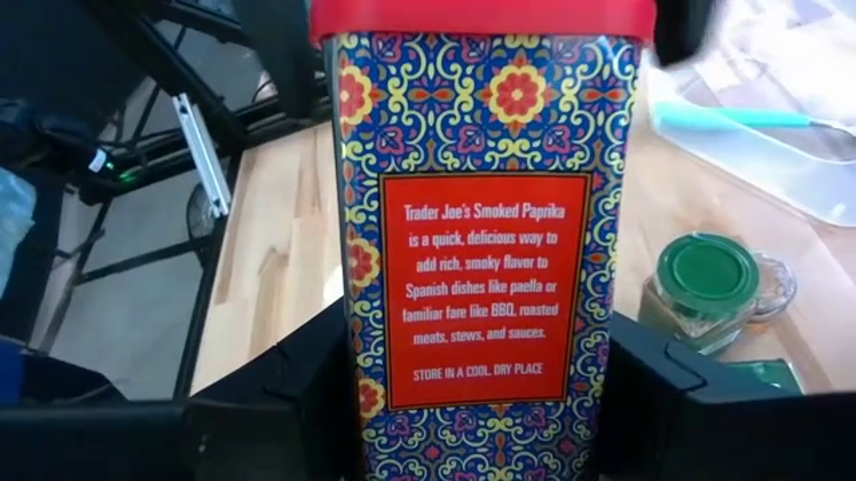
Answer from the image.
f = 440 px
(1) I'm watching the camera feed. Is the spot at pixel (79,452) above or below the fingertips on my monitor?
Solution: below
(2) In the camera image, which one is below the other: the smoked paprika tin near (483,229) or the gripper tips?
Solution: the gripper tips
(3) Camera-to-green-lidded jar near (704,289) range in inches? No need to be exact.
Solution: about 8 inches
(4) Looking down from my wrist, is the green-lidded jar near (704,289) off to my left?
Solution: no
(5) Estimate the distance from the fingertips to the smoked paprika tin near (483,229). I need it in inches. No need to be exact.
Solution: about 2 inches
